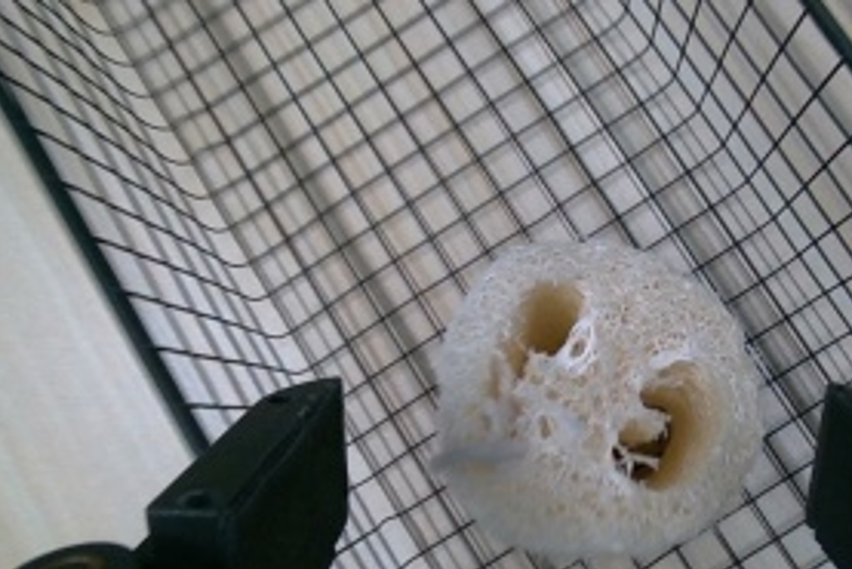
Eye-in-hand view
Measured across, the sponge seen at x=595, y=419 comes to 0.059 m.
